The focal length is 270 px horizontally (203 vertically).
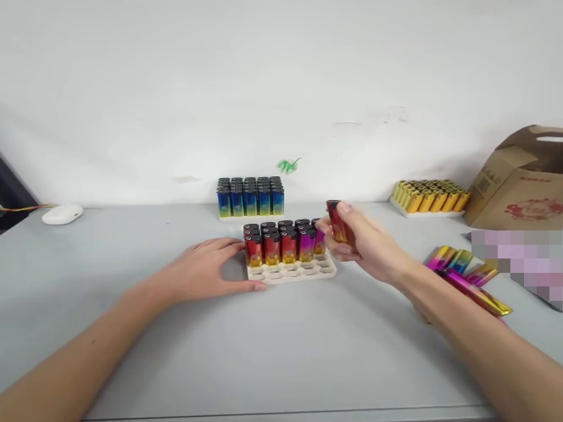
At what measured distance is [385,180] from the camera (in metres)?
0.522

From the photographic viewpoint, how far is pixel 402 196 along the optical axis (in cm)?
51.8

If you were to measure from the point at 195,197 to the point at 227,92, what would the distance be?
26.4cm

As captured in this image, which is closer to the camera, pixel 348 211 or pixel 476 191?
pixel 348 211

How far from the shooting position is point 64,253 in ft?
1.397

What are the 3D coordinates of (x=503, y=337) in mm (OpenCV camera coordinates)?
(178, 134, 228)

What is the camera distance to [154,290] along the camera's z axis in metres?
0.279

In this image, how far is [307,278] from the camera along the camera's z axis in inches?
14.31

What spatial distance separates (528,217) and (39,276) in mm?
772

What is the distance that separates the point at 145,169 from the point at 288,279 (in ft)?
1.204

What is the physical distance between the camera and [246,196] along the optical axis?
45.6cm

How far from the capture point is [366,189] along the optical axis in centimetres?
53.6

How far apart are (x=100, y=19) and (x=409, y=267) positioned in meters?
0.596

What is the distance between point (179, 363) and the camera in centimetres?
25.9

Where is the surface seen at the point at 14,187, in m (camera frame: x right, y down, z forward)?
(-0.494, -0.058, 0.488)

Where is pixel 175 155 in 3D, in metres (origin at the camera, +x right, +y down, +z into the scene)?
(-0.190, -0.133, 0.475)

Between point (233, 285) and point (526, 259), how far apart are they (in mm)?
539

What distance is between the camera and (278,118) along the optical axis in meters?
0.436

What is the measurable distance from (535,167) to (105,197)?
2.564 ft
